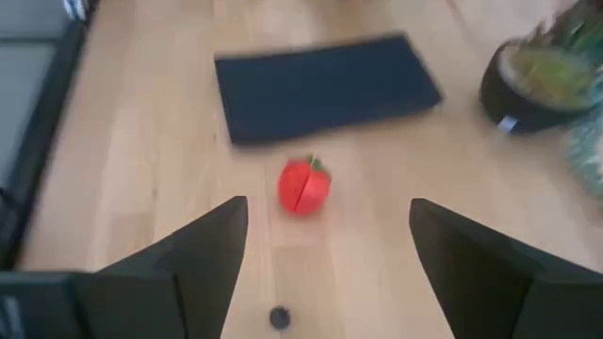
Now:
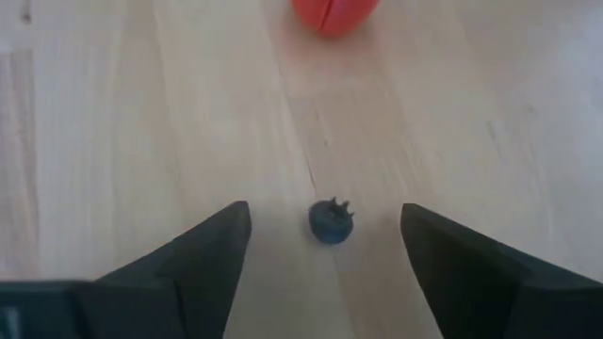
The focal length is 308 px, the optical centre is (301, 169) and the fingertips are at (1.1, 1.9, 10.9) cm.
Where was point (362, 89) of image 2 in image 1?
[311, 248]
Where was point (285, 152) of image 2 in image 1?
[265, 279]
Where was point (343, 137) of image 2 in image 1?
[296, 273]
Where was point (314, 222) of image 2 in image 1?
[272, 320]
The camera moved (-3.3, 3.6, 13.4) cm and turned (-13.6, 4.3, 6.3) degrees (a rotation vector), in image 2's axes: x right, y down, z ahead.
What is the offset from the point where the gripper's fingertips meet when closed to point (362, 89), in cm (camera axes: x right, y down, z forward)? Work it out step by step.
Match in image 1: (311, 248)
Lens distortion: small
Corrected for the turn = (311, 248) rotated by (13.6, -4.3, -6.3) degrees = (292, 173)
Parallax in y = 173 - 89 = 84 px
Pixels from centre = 173 - 169 = 4 px
Depth = (focal length * move down - pixels from centre * move ahead) / parallax = (308 * 3.6 - 4 * 13.4) / 84 = (1108.8 - 53.6) / 84 = 1055.2 / 84 = 12.6 cm
Right of the camera = (x - centre x) * depth / focal length = (362 - 301) * 12.6 / 308 = 2.5 cm
Down from the camera = (y - centre y) * depth / focal length = (89 - 169) * 12.6 / 308 = -3.3 cm
Offset = (right, down, depth) - fingertips = (2.5, -3.3, 12.6) - (1.1, 1.9, 10.9) = (1.4, -5.2, 1.7) cm
Between the fingers? no
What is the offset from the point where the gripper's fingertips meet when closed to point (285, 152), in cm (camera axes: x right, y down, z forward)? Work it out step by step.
Match in image 1: (265, 279)
Lens distortion: small
Corrected for the turn = (265, 279) rotated by (13.6, -4.3, -6.3) degrees = (252, 207)
Parallax in y = 207 - 152 = 55 px
Pixels from centre = 207 - 169 = 38 px
Depth = (focal length * move down - pixels from centre * move ahead) / parallax = (308 * 3.6 - 38 * 13.4) / 55 = (1108.8 - 509.2) / 55 = 599.6 / 55 = 10.9 cm
Right of the camera = (x - centre x) * depth / focal length = (285 - 301) * 10.9 / 308 = -0.6 cm
Down from the camera = (y - centre y) * depth / focal length = (152 - 169) * 10.9 / 308 = -0.6 cm
Offset = (right, down, depth) - fingertips = (-0.6, -0.6, 10.9) - (1.1, 1.9, 10.9) = (-1.7, -2.5, 0.0) cm
Between the fingers? no
